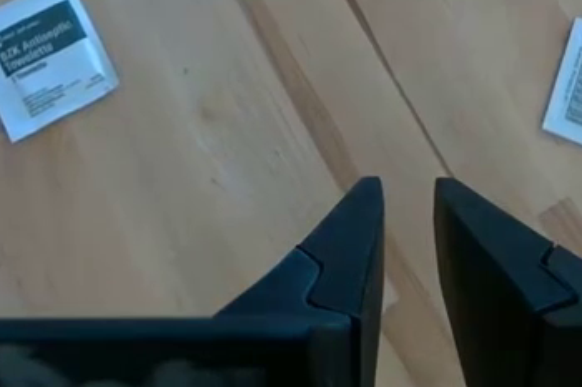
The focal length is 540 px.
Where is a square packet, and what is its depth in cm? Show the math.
Position in the image: (34, 44)
Endpoints: (11, 2), (67, 114)
Apparent size = √((67 - 11)² + (114 - 2)²) = 125 px
Real size ≈ 5.5 cm
Depth = focal length × real size / apparent size = 540 × 5.5 / 125 = 23.8 cm
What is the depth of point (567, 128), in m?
0.241
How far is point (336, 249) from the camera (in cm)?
7.4
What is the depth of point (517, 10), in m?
0.249
